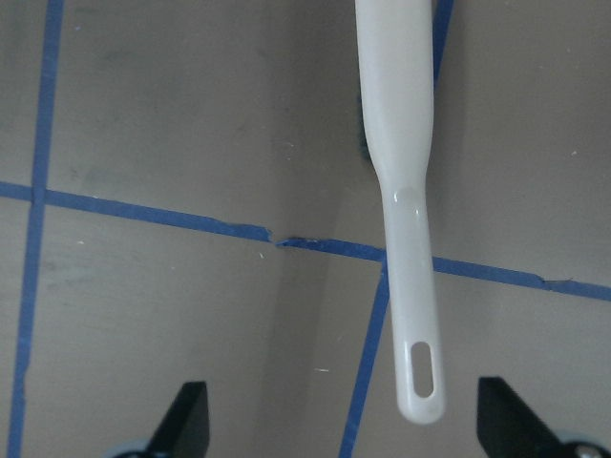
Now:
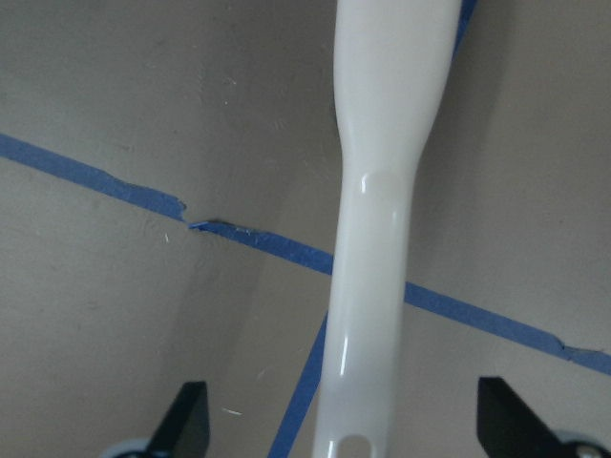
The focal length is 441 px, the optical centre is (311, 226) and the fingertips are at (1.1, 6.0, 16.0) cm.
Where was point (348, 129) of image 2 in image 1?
[380, 164]
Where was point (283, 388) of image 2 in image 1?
[355, 346]
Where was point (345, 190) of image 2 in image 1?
[385, 205]
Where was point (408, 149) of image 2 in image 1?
[418, 172]
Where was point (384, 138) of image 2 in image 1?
[403, 168]
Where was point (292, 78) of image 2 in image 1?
[329, 135]
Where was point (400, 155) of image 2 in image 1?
[414, 177]
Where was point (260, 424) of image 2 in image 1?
[342, 375]
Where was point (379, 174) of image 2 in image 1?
[404, 190]
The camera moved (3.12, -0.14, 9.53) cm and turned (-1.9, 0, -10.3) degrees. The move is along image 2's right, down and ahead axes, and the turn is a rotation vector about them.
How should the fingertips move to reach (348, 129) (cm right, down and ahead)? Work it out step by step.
Match in image 1: (380, 164)
Lens distortion: small
Without the rotation = (380, 164) rotated by (1.9, 0, 10.3) degrees = (392, 163)
Parallax in x = 392 - 348 = 44 px
Pixels from centre = 392 - 311 = 81 px
Depth = (focal length · move right - pixels from centre · move ahead) / parallax = (441 · 3.12 - 81 · 9.53) / 44 = (1375.92 - 771.93) / 44 = 603.99 / 44 = 13.7 cm
Right of the camera = (x - centre x) · depth / focal length = (348 - 311) · 13.7 / 441 = 1.1 cm
Down from the camera = (y - centre y) · depth / focal length = (129 - 226) · 13.7 / 441 = -3.0 cm
From the fingertips = (right, down, depth) - fingertips = (1.1, -3.0, 13.7) - (1.1, 6.0, 16.0) = (0.0, -9.0, -2.3) cm
Between the fingers? no
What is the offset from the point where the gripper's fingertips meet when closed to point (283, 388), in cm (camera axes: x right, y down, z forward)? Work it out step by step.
Match in image 1: (355, 346)
Lens distortion: small
Without the rotation = (355, 346) rotated by (1.9, 0, 10.3) degrees = (334, 336)
Parallax in y = 336 - 388 = -52 px
Pixels from centre = 336 - 226 = 110 px
Depth = (focal length · move down - pixels from centre · move ahead) / parallax = (441 · (-0.14) - 110 · 9.53) / (-52) = (-61.74 - 1048.3) / (-52) = -1110.04 / (-52) = 21.3 cm
Right of the camera = (x - centre x) · depth / focal length = (283 - 311) · 21.3 / 441 = -1.4 cm
Down from the camera = (y - centre y) · depth / focal length = (388 - 226) · 21.3 / 441 = 7.8 cm
From the fingertips = (right, down, depth) - fingertips = (-1.4, 7.8, 21.3) - (1.1, 6.0, 16.0) = (-2.5, 1.8, 5.3) cm
Between the fingers? no
